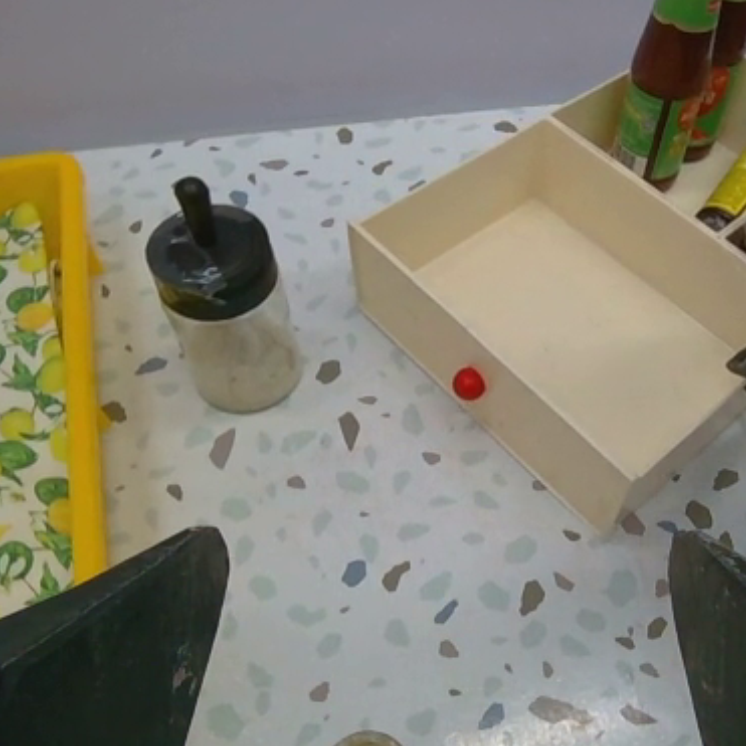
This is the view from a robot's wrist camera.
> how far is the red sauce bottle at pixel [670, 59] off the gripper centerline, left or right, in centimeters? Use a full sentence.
I need to move sideways to line up with the red sauce bottle at pixel [670, 59], and the move is 12.5 centimeters to the right.
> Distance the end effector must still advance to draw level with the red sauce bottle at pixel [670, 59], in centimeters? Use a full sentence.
Looking down the gripper's axis, the fingertips are behind the red sauce bottle at pixel [670, 59] by 41.4 centimeters.
